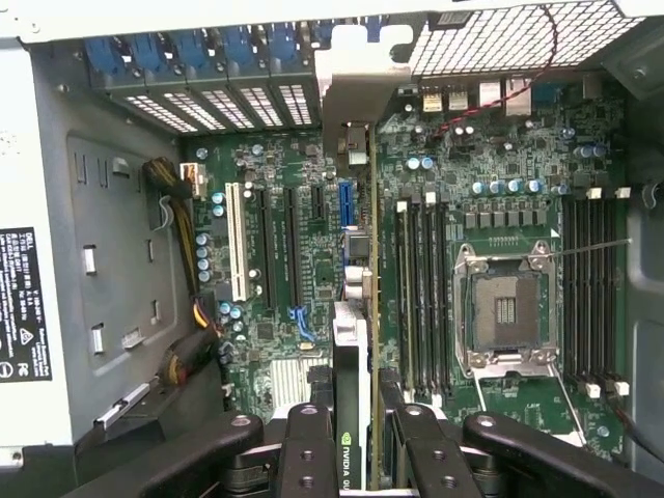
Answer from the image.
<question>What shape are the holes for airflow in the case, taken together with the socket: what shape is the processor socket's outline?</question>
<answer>Roughly square</answer>
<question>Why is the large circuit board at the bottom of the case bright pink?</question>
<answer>The large circuit board is actually green, not pink.</answer>
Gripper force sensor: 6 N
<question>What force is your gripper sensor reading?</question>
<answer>6 N</answer>
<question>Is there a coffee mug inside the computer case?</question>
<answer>No, there is no coffee mug in the case.</answer>
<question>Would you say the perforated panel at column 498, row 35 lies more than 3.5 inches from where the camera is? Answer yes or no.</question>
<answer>yes</answer>
